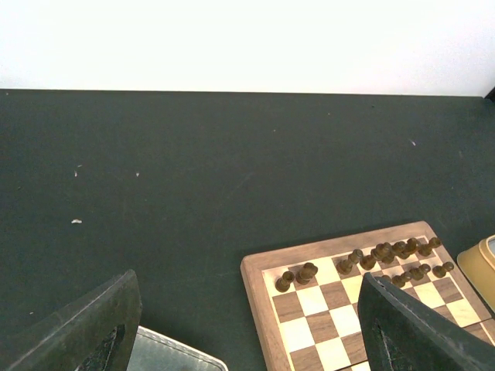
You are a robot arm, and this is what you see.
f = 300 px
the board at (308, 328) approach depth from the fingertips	16.2 cm
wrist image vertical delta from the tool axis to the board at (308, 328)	down by 21.4 cm
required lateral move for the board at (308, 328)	right
